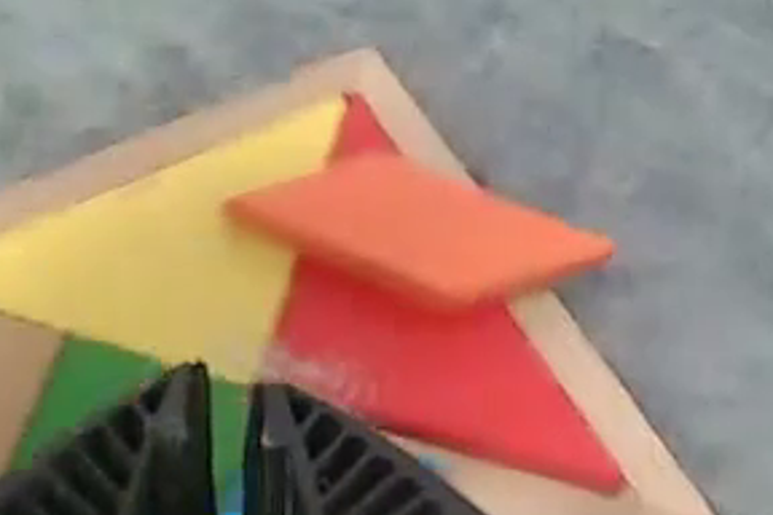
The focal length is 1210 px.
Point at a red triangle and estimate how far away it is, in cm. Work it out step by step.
Position in the image: (460, 382)
Opposite edges: (281, 322), (573, 406)
Size in pixels = sqrt((573 - 281)^2 + (406 - 322)^2) = 304 px
Real size: about 5.5 cm
Depth = focal length * real size / size in pixels = 1210 * 5.5 / 304 = 21.9 cm
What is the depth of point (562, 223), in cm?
23.7
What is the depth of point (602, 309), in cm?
23.8
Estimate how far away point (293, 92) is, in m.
0.250
